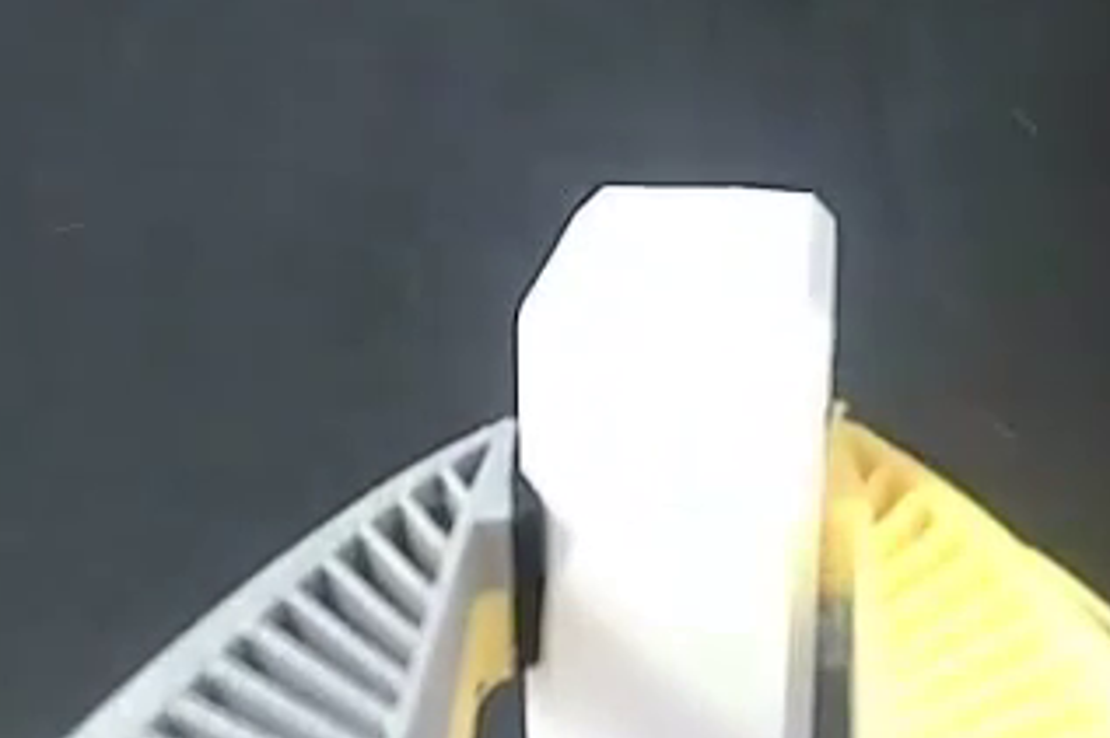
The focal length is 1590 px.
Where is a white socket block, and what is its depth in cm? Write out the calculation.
Pixel: (674, 344)
Endpoints: (548, 549), (814, 556)
Apparent size = sqrt((814 - 548)^2 + (556 - 549)^2) = 266 px
Real size ≈ 2.1 cm
Distance = focal length * real size / apparent size = 1590 * 2.1 / 266 = 12.6 cm
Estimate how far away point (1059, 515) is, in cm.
23.8
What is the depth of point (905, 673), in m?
0.10
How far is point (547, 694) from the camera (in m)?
0.13
